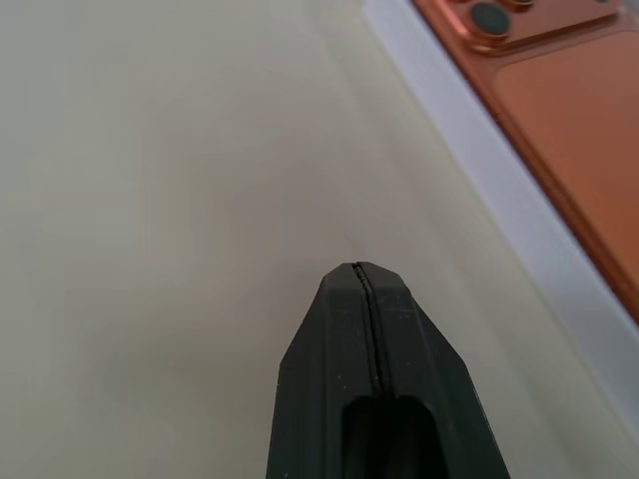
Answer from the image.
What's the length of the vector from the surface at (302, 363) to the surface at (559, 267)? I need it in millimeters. Straight line: 85 mm.
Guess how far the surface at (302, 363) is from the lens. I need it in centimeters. Maybe 6.2 cm.
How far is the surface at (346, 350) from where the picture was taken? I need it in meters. Roughly 0.063 m from the viewpoint.
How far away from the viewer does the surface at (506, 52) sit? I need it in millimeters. The camera is 115 mm from the surface at (506, 52).
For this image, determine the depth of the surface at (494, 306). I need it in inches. Roughly 4.5 in from the viewpoint.
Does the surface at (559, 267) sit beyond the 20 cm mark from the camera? Nope.
